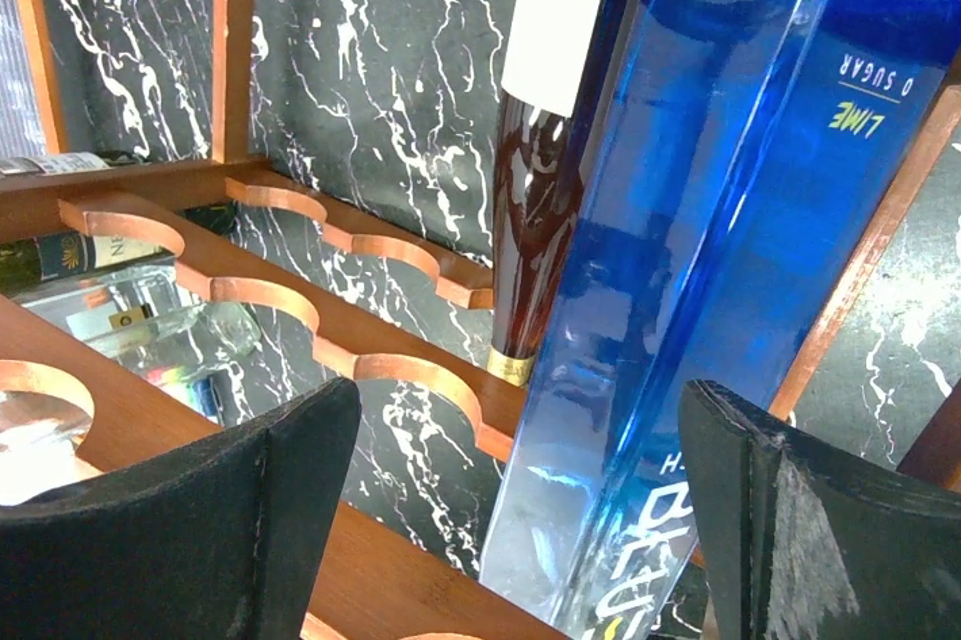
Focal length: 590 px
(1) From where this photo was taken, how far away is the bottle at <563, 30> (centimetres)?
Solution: 25.0
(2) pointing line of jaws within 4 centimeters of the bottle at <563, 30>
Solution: yes
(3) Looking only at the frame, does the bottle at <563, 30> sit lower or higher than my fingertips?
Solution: higher
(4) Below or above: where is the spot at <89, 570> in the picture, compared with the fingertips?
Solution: below
